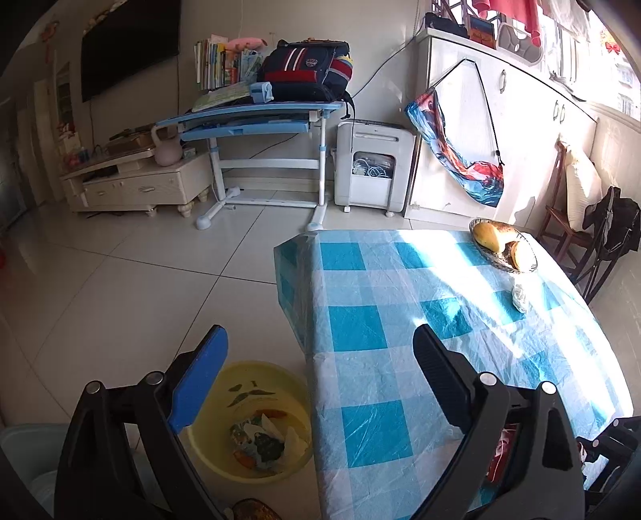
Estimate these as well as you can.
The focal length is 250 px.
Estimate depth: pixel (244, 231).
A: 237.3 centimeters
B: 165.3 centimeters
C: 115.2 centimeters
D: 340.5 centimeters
C

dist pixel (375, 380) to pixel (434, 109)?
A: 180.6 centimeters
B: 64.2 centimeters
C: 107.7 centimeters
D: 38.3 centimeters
C

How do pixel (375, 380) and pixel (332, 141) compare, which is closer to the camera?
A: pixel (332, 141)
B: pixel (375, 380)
B

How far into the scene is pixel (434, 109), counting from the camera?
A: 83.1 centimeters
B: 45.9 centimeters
A

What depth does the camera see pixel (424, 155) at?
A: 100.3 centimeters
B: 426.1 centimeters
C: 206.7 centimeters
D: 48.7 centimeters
A

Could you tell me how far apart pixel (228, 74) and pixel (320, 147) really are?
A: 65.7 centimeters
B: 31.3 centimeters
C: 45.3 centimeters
A

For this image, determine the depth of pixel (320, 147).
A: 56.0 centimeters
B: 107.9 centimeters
B

